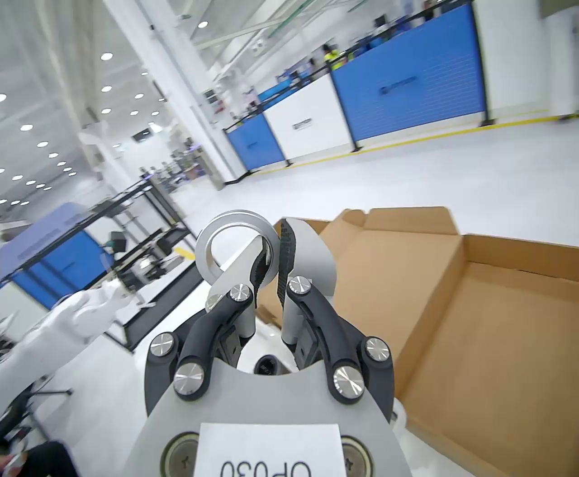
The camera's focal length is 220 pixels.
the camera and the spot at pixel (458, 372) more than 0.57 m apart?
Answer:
No
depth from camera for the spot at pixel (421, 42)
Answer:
1.86 m
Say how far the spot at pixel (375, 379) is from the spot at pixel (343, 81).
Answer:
3.22 m
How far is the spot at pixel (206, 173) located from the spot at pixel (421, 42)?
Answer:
4.14 m
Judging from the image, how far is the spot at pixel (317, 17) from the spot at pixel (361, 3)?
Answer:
0.84 m
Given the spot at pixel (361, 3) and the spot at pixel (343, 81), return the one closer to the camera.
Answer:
The spot at pixel (343, 81)
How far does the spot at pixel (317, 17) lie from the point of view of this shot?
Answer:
3.68 m
